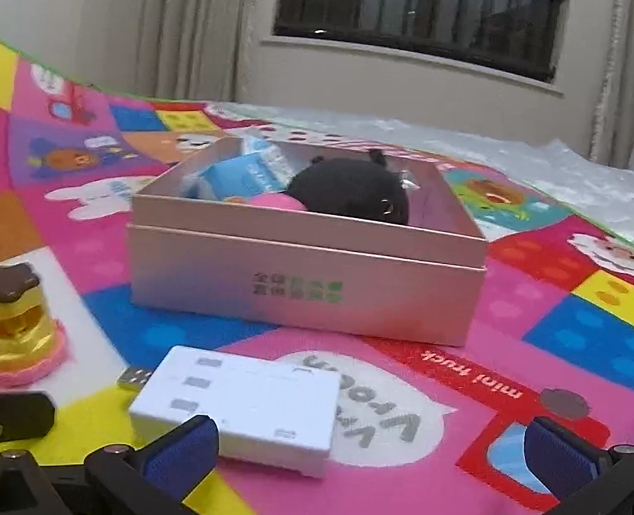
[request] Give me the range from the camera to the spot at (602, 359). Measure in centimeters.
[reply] Around 24.5 centimeters.
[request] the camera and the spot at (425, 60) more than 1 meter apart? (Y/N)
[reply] Y
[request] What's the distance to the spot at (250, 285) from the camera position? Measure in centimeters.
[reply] 24.9 centimeters from the camera.
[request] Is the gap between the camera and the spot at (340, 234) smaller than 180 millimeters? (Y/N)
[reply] N
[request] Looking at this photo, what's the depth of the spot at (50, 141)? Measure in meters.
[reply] 0.580 meters.
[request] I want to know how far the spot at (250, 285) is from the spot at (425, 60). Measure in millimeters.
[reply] Around 2072 millimeters, point to point.
